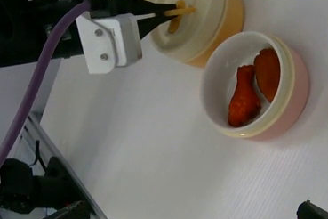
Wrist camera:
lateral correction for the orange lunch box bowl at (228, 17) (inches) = 1.6 right
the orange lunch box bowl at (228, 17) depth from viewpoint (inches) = 16.6
